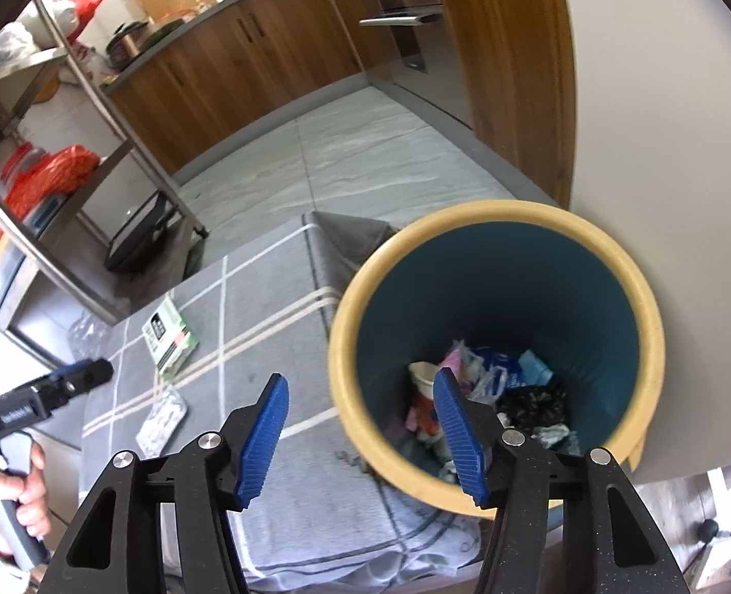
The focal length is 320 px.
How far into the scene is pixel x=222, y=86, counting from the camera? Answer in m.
1.185 m
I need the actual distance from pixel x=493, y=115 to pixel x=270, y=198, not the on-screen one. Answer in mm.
741 mm
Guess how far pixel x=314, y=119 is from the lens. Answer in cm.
132.6 cm
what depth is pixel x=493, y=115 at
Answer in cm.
49.8 cm
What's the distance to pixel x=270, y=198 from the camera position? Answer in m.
0.978 m
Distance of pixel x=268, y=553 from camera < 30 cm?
yes
